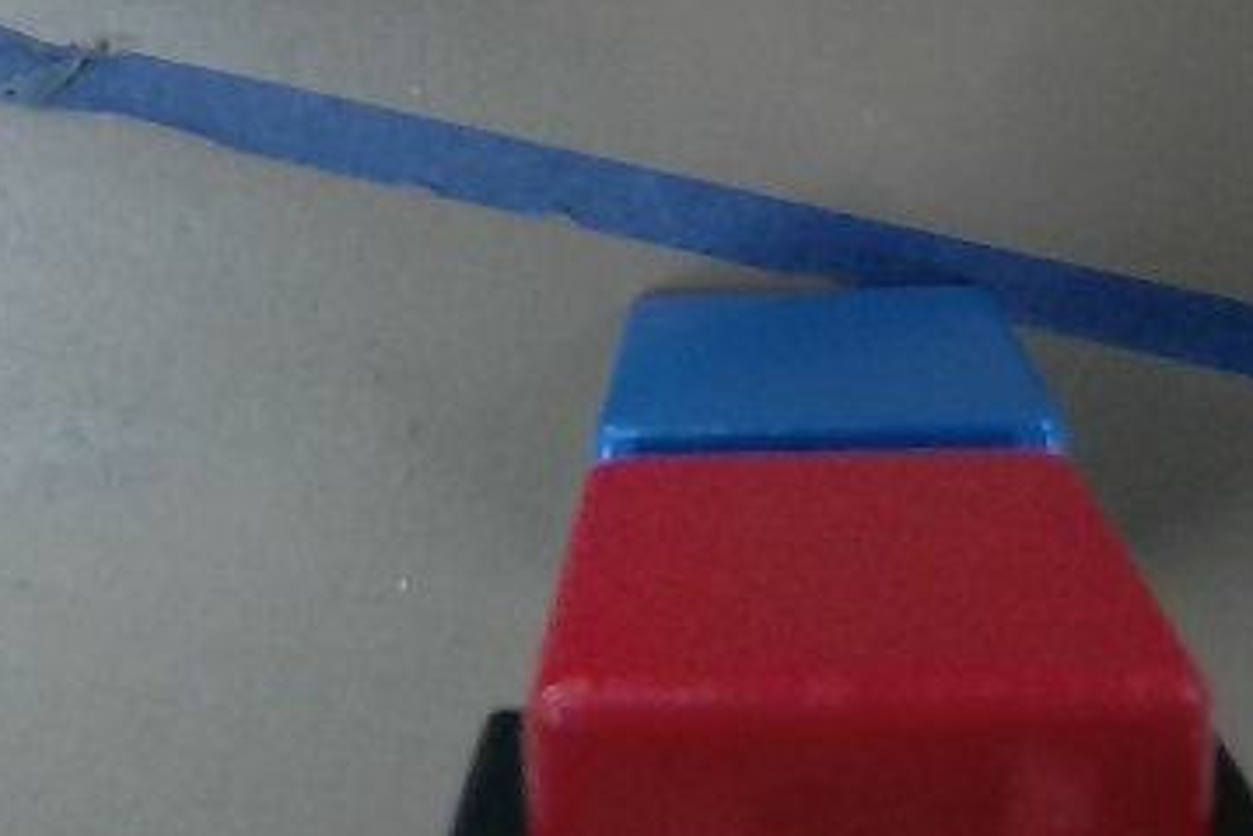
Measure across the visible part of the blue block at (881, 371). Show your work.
Actual span ≈ 4.8 cm
Edge pixels: (609, 376), (1036, 369)
Span in the image = √((1036 - 609)² + (376 - 369)²) = 427 px
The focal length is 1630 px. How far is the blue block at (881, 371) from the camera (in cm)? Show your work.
Depth = focal length × actual span / span in the image = 1630 × 4.8 / 427 = 18.3 cm
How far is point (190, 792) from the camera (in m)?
0.232
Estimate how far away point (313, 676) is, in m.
0.228
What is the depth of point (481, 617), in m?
0.225
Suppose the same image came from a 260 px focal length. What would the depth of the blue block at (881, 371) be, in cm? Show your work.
Depth = focal length × actual span / span in the image = 260 × 4.8 / 427 = 2.9 cm
